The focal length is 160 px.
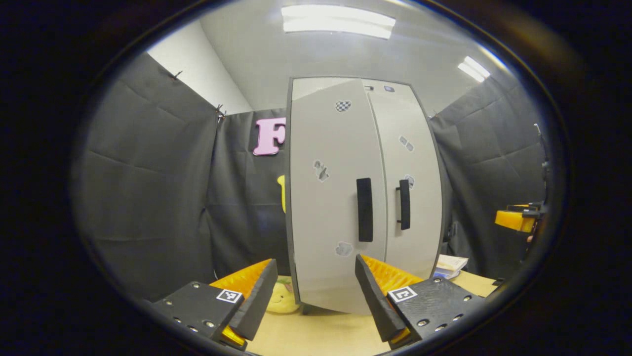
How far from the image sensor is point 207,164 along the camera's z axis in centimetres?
21.3

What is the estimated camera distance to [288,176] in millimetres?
123

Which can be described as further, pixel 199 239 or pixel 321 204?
pixel 199 239

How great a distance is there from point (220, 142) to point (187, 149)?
0.227 feet

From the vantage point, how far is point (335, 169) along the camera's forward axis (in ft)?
0.371

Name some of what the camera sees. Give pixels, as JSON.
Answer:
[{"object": "yellow plush toy", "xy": [281, 296]}, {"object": "grey shoe cabinet", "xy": [363, 198]}]

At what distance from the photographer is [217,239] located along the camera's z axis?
197mm

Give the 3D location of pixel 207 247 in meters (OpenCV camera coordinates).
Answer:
(-0.166, 0.119, 0.180)

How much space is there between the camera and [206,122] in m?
0.214

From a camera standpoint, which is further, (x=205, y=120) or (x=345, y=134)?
(x=205, y=120)

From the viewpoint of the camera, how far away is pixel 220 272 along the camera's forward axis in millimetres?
186

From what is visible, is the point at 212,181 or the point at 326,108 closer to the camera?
the point at 326,108

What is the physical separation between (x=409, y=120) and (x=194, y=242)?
0.310 meters

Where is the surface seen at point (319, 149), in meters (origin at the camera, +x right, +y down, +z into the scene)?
(0.003, -0.026, 0.118)

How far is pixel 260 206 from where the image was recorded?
222 millimetres

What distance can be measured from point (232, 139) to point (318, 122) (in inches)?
7.54

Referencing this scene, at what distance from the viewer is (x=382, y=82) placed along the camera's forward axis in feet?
0.428

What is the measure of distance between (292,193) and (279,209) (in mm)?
115
